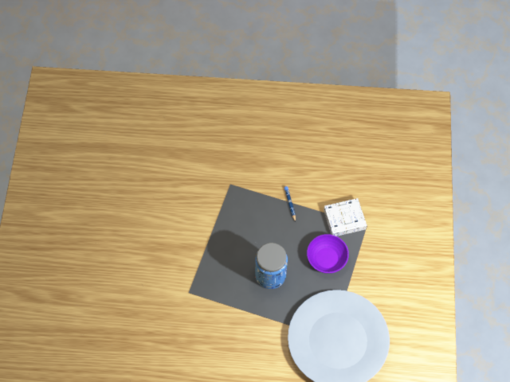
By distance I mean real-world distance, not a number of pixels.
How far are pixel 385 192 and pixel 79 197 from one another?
81.3 cm

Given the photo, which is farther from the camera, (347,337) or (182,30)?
(182,30)

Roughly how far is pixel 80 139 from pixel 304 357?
0.856 m

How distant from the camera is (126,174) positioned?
2.538 m

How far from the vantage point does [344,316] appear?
93.06 inches

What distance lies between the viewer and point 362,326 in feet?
7.717

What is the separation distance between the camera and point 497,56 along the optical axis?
3418 millimetres

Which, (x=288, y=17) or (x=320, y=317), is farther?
(x=288, y=17)

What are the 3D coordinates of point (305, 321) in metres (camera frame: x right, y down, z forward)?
(0.126, 0.326, 2.350)

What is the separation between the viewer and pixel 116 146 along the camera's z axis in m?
2.575

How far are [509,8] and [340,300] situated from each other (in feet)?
5.430

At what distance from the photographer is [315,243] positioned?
2.433 metres

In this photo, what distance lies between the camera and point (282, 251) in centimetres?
230.0

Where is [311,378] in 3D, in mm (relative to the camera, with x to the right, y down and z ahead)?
(135, 452, 2276)

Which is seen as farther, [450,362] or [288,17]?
[288,17]

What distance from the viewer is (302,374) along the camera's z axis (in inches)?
90.76

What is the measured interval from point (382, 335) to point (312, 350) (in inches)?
6.96
